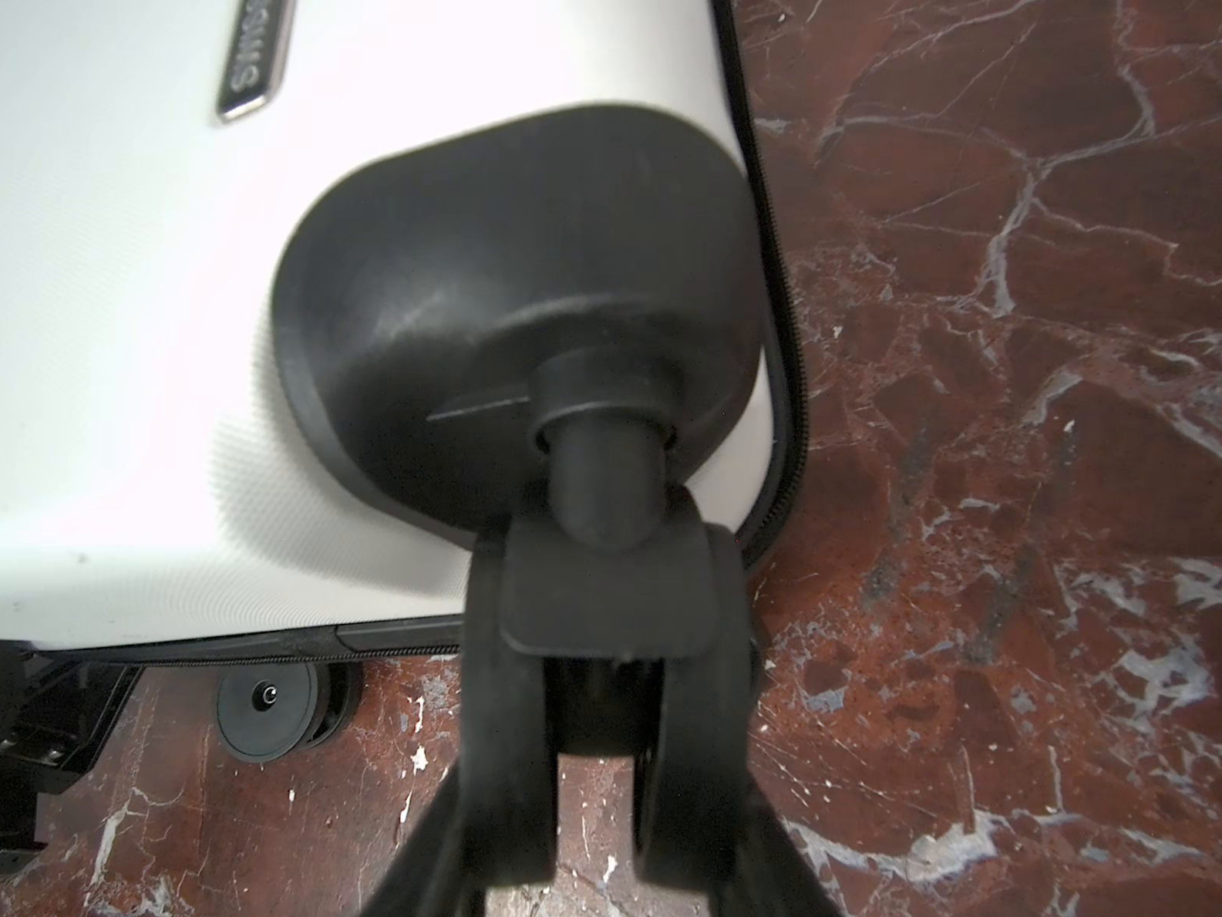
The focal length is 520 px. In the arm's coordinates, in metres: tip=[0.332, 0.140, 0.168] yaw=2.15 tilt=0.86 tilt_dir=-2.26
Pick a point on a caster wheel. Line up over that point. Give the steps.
Caster wheel: pixel (287, 705)
Spot straight below the gripper: (583, 765)
Offset right in the picture ≈ -0.196 m
Offset up in the picture ≈ -0.001 m
Picture right, in the arm's axes = (cos(yaw), sin(yaw)) = (cos(2.15), sin(2.15)) = (-0.547, 0.837)
Picture up, in the arm's axes = (-sin(yaw), cos(yaw)) = (-0.837, -0.547)
Move = offset right × picture right + offset up × picture up = -0.196 × (-0.547, 0.837) + (-0.001) × (-0.837, -0.547) = (0.108, -0.164) m
Target = tip + move = (0.332, 0.140) + (0.108, -0.164) = (0.440, -0.024) m
Length of the move = √(0.108² + (-0.164)²) = 0.196 m
Already lined up (within 0.02 m)? 0.196 ≥ 0.02, so no
